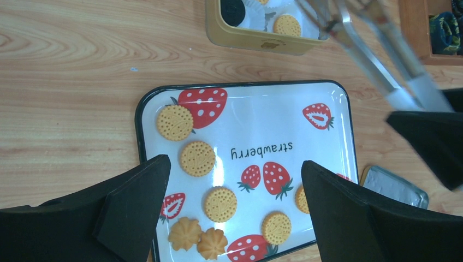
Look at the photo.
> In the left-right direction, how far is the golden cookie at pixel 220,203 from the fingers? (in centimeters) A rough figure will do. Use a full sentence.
The lateral move that lines the hand up with the golden cookie at pixel 220,203 is 2cm to the left.
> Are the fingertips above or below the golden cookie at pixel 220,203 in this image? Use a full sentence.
The fingertips appear above the golden cookie at pixel 220,203 in the image.
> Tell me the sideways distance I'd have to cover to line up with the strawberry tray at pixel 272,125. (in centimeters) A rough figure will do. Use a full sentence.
Lining my fingers up with the strawberry tray takes a sideways move of 6cm to the right.
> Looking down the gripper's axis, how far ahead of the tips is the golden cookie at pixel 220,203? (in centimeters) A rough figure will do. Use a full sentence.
Projected onto the approach axis, the distance from the fingertips to the golden cookie at pixel 220,203 comes to 5cm.
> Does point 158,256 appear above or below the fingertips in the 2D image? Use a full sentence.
In the 2D image, point 158,256 is below the fingertips.
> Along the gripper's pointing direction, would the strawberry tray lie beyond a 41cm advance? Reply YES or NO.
NO
